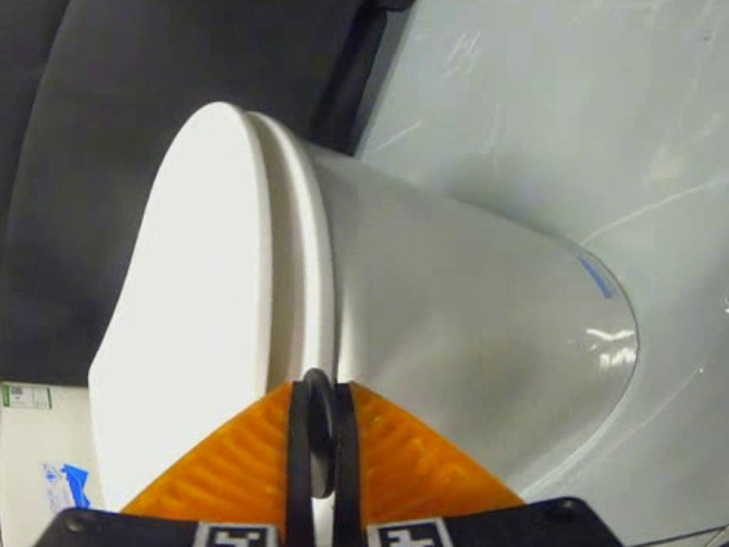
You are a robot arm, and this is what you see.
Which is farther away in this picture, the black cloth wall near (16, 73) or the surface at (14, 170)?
surface at (14, 170)
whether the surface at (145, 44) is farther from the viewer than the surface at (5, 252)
nope
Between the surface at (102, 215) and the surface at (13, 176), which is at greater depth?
surface at (102, 215)
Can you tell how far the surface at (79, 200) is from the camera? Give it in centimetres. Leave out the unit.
78
